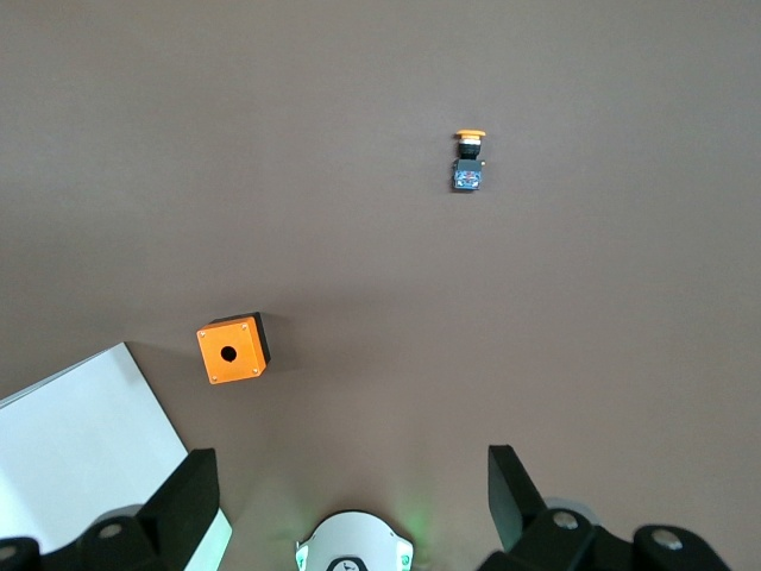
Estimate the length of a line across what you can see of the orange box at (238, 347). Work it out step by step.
Real size ≈ 8.6 cm
Opposite edges: (202, 357), (265, 341)
Apparent size = √((265 - 202)² + (357 - 341)²) = 65 px
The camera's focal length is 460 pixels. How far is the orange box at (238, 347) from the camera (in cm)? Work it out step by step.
Depth = focal length · real size / apparent size = 460 · 8.6 / 65 = 60.9 cm
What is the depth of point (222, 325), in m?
0.624
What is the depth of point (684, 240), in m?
0.652
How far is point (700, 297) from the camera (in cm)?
66.7
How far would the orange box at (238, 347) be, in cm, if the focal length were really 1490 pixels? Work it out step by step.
Depth = focal length · real size / apparent size = 1490 · 8.6 / 65 = 197.1 cm
